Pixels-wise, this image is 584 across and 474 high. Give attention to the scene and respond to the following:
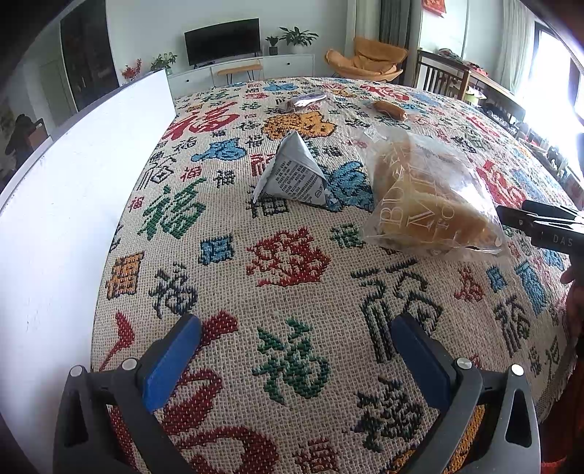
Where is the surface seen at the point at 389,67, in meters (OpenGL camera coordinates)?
(0.784, 1.526, -1.283)

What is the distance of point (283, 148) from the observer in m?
0.133

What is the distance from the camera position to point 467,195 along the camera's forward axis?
102mm

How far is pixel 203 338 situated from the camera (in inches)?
4.15

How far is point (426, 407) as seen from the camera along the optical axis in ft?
0.259

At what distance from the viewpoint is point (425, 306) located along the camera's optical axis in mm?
112

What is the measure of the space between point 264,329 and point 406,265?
9.3 cm

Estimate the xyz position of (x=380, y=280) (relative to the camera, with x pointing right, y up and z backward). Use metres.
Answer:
(0.049, -0.017, -0.124)

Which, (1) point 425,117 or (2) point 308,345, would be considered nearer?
(2) point 308,345

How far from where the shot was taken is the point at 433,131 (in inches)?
10.08

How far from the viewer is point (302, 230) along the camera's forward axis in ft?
0.479

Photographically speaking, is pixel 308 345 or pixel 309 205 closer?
pixel 308 345

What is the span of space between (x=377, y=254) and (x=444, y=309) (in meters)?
0.055

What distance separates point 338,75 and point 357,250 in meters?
2.110

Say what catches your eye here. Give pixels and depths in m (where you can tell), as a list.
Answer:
- dark wrapped snack (303, 100): 0.275 m
- silver pyramid-shaped pack (292, 175): 0.143 m
- patterned tablecloth (284, 277): 0.125 m
- white board (73, 200)

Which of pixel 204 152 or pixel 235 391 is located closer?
pixel 235 391

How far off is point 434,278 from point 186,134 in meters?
0.319

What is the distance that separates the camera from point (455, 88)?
1.199 meters
